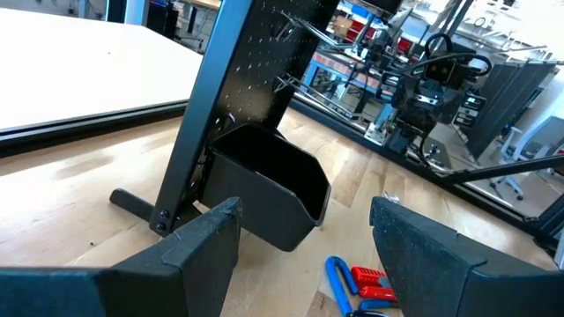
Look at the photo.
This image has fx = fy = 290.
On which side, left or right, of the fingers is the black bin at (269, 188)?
Left.

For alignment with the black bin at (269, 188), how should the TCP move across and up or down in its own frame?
Left: 0.9 inches, down: 1.6 inches.

